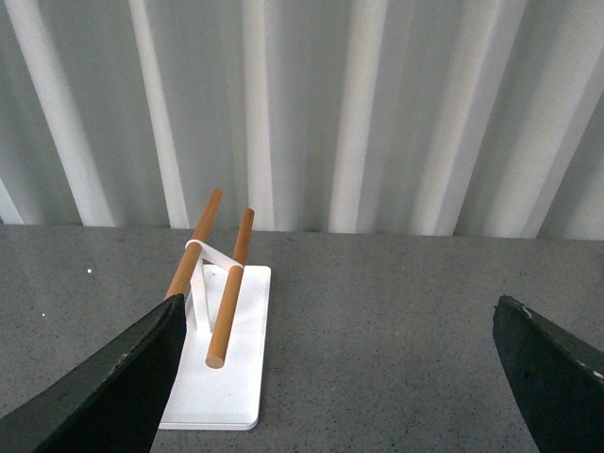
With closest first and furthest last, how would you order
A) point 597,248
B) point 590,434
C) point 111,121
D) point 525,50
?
point 590,434
point 525,50
point 111,121
point 597,248

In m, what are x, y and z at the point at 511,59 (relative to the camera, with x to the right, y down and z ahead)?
(0.308, -0.252, 0.546)

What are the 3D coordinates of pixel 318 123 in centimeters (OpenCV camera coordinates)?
(2.7, -17.3, 60.0)

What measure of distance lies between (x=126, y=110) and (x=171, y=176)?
122 mm

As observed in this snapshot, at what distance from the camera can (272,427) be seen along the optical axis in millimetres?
364

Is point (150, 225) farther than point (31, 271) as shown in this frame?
Yes

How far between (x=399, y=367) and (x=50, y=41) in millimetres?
605

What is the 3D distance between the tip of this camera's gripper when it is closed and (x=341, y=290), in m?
0.447

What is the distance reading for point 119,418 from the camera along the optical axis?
7.0 centimetres

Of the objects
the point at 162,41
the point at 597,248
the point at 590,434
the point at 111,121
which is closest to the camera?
the point at 590,434

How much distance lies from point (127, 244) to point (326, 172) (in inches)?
13.85

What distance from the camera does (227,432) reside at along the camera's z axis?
0.359 m

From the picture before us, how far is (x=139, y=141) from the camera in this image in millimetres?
621

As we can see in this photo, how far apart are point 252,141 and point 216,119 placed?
7.2 cm

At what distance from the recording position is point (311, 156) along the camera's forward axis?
0.629 meters

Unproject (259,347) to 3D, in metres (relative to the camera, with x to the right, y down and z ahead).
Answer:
(-0.050, 0.136, 0.443)

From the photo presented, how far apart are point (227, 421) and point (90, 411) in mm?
343

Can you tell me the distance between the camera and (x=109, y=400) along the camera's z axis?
6.6 centimetres

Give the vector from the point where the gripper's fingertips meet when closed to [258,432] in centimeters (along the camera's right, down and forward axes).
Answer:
(-5.1, 17.2, 25.8)

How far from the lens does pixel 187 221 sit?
25.85 inches

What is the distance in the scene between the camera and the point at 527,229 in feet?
2.228

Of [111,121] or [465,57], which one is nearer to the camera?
[465,57]

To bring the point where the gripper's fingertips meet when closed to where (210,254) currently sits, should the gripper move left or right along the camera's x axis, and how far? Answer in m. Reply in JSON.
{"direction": "left", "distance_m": 0.100}

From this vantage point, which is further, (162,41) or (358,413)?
(162,41)

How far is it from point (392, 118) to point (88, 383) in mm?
580

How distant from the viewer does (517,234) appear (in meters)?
0.684

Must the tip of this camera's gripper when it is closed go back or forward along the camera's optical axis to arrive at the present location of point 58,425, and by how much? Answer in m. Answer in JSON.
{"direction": "back", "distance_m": 0.044}
